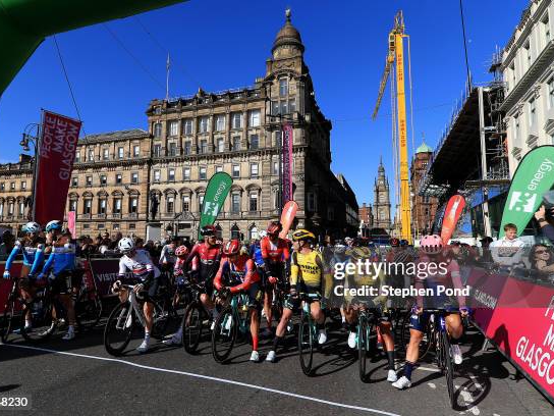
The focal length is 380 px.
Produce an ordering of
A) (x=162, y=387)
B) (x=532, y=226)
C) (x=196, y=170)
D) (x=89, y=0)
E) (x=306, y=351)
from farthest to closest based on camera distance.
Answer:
(x=196, y=170), (x=532, y=226), (x=89, y=0), (x=306, y=351), (x=162, y=387)

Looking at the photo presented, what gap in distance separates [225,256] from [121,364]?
8.09ft

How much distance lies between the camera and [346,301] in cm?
610

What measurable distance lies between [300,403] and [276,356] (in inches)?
75.8

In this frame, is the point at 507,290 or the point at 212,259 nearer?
the point at 507,290

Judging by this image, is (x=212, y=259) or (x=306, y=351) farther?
(x=212, y=259)

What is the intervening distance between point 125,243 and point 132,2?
4.68 meters

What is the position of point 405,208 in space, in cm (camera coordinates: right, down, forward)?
(1641, 5, 4889)

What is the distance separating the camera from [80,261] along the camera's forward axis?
10.8m

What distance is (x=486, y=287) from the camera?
270 inches

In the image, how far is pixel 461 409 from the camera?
4454mm

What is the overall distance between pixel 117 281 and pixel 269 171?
4870 cm

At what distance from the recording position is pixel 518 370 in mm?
5617

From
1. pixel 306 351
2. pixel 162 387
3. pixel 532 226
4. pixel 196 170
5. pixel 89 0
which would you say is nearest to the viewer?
pixel 162 387

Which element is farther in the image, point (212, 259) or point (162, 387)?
point (212, 259)

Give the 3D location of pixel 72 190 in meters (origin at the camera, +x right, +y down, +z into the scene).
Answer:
(-35.88, -3.14, 65.44)

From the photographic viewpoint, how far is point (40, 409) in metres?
4.10

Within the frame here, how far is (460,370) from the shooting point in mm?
5893

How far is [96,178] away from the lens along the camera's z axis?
6464 centimetres

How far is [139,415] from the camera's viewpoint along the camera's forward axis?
402 centimetres

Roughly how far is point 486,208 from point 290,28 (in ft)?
144

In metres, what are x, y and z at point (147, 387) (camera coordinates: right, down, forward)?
(-1.66, 2.30, 4.80)

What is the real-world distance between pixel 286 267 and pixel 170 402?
16.6 ft
